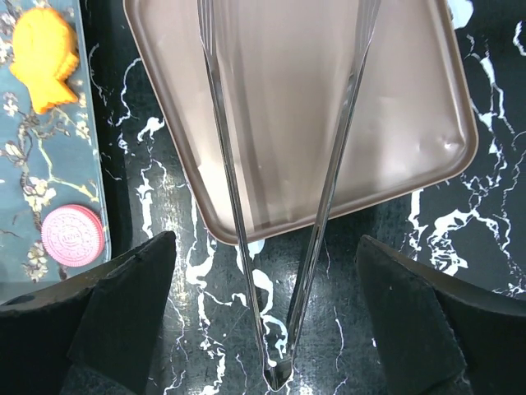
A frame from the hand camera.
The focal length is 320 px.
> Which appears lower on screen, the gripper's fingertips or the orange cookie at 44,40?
the gripper's fingertips
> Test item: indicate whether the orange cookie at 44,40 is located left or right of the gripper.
left
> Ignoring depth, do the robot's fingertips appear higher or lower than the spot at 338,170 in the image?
lower
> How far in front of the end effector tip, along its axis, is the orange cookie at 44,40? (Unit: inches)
roughly 4.7in
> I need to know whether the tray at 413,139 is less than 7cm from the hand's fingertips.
no
